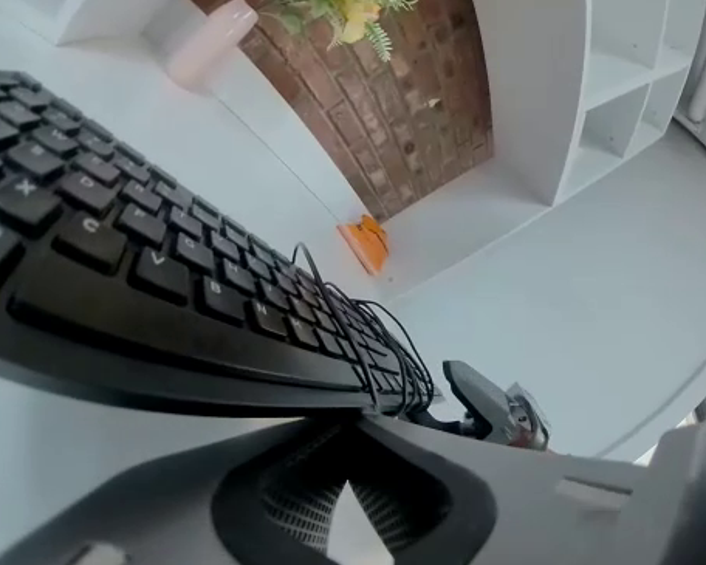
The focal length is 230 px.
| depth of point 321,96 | 44.7 centimetres |
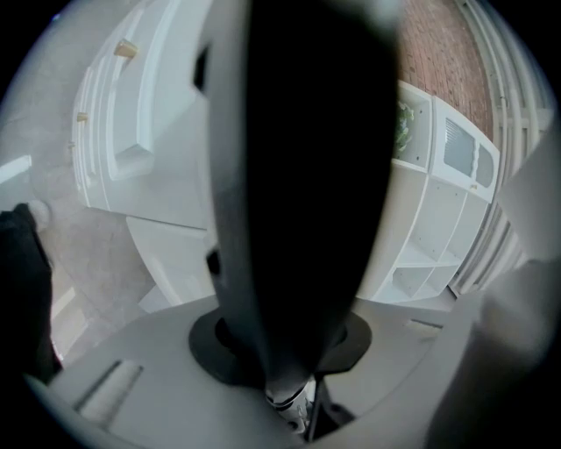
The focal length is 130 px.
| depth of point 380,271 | 55.8 centimetres |
